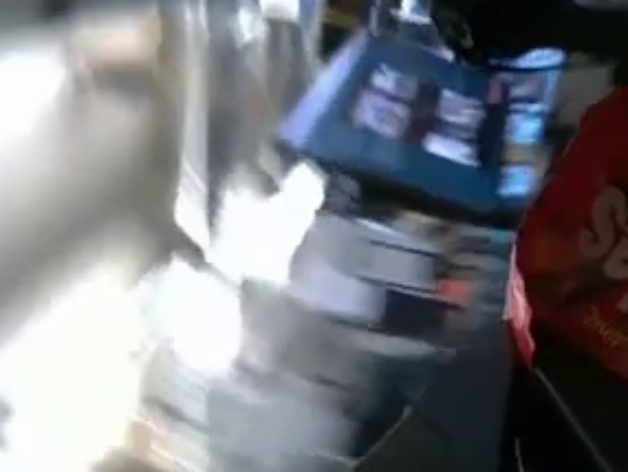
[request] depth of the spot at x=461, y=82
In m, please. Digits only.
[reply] 1.65
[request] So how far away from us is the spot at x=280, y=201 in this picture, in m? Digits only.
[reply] 5.46
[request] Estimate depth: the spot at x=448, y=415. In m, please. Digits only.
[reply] 0.07
